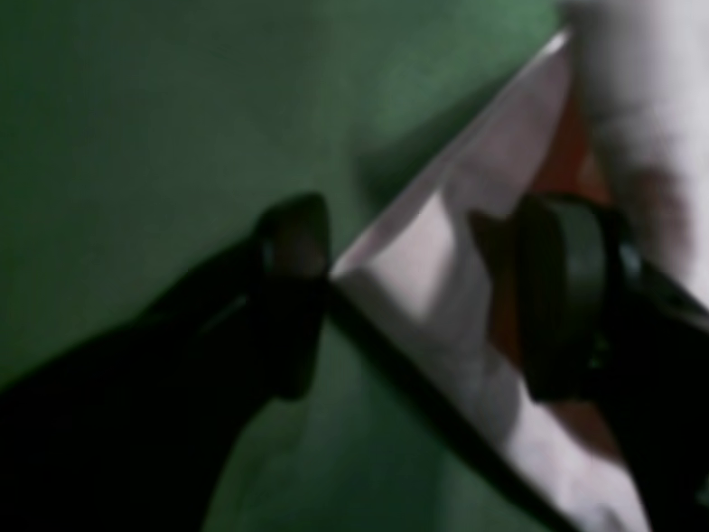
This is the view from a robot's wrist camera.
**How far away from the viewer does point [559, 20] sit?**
Roughly 11.9 cm.

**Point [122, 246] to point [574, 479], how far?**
Roughly 12.5 cm in a straight line.

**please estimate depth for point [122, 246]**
Around 11.4 cm.

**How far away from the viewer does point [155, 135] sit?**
Approximately 11.3 cm.

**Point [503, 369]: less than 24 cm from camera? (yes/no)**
Yes.

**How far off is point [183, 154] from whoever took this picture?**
It's roughly 11.4 cm from the lens.

